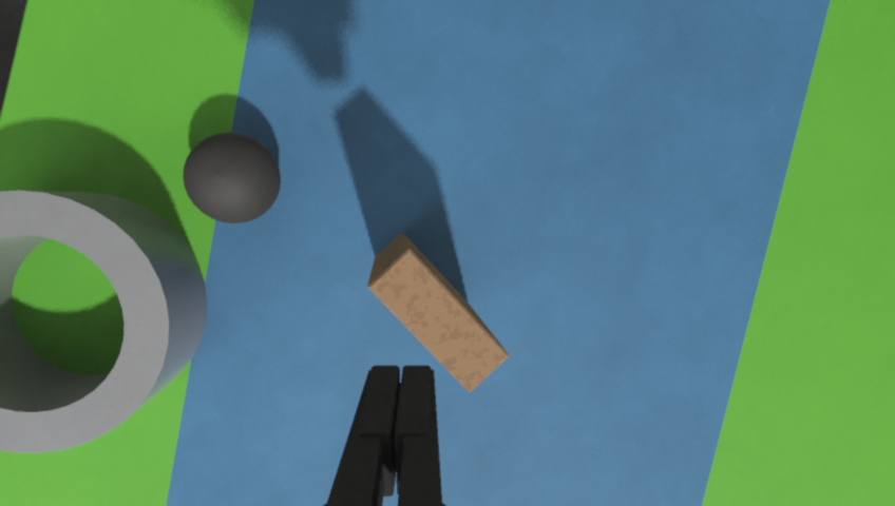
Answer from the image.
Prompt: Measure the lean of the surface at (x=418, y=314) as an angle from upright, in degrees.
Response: 90

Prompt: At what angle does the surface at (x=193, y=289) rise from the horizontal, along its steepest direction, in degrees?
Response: 90

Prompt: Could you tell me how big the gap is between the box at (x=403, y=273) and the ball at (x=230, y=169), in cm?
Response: 5.6

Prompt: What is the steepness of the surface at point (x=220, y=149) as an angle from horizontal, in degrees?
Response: 35

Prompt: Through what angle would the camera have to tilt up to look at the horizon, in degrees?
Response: 82

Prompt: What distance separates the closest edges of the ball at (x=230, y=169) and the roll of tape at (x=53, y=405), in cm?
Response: 2.2

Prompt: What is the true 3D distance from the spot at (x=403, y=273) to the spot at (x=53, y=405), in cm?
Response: 17.6

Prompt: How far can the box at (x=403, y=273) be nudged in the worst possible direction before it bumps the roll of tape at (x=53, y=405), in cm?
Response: 8.9

